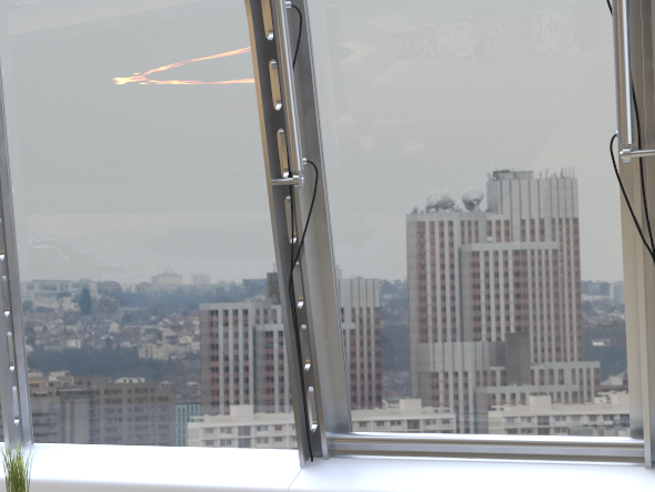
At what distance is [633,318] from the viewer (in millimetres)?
4129

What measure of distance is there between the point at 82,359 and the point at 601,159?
8.93 ft

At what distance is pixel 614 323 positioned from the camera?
419cm

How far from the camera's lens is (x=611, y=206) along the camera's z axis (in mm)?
4106

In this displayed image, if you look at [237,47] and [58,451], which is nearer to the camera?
[237,47]

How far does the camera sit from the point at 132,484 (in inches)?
175

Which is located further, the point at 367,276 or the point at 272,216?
the point at 367,276

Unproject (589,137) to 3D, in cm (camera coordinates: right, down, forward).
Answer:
(106, -44, 408)

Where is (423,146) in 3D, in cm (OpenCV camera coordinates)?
(41, -42, 428)

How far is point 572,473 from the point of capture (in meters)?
4.07

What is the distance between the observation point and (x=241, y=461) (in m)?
4.53

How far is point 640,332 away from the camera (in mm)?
3946

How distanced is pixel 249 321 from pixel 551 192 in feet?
5.00

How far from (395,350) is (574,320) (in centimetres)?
80

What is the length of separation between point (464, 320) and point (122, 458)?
1789 millimetres

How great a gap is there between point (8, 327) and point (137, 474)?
1101 mm

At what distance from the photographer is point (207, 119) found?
4542 mm

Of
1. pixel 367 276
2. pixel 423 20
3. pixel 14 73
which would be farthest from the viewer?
pixel 14 73

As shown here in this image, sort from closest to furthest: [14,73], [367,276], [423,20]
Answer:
1. [423,20]
2. [367,276]
3. [14,73]

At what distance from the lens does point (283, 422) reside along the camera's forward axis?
4.74 meters

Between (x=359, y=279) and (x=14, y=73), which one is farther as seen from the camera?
(x=14, y=73)

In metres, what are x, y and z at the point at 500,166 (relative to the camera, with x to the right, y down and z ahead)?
(0.73, -0.33, 4.20)

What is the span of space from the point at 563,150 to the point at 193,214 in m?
1.72
